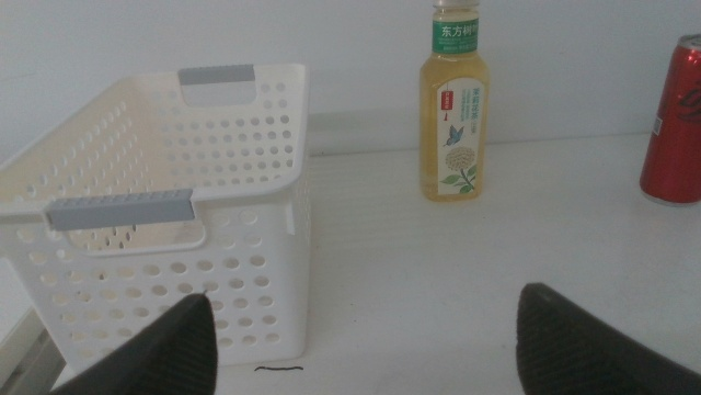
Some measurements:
Which sideways nudge to the dustbin is the risky one with the tea bottle at pixel (454, 115) nearby, right or left from the camera's view?
=> right
Would moving the dustbin rightward in the camera view bring it horizontally closer to the tea bottle at pixel (454, 115)?
=> yes
If someone wrongly assumed the dustbin and the tea bottle at pixel (454, 115) were equally far from the camera, would they overestimate or underestimate how big the tea bottle at pixel (454, 115) is compared with the dustbin?
=> underestimate
Pulled directly away from the camera, would the dustbin lead the way ahead of the tea bottle at pixel (454, 115)?
=> no
